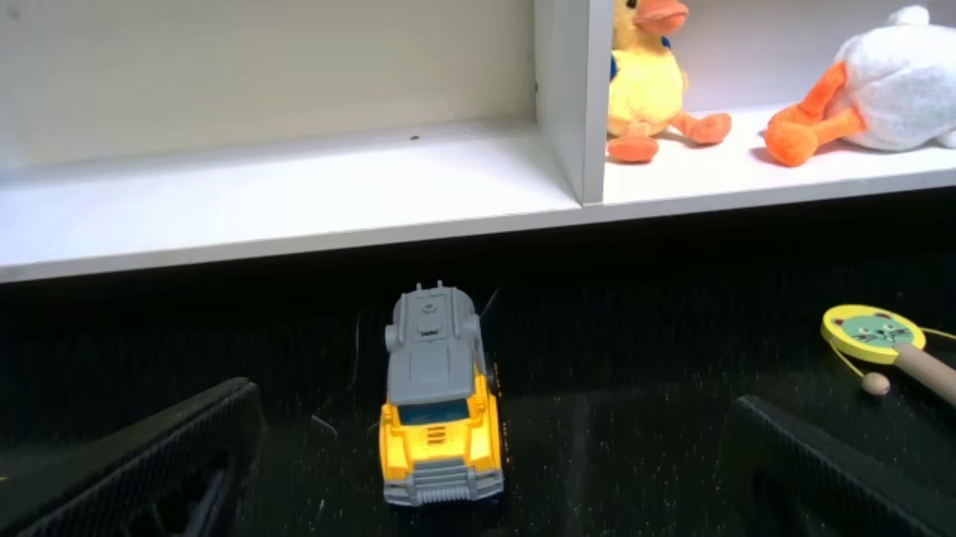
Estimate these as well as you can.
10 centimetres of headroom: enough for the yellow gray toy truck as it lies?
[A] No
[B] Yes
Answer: [B]
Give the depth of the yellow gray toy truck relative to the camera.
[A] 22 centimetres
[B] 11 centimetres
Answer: [A]
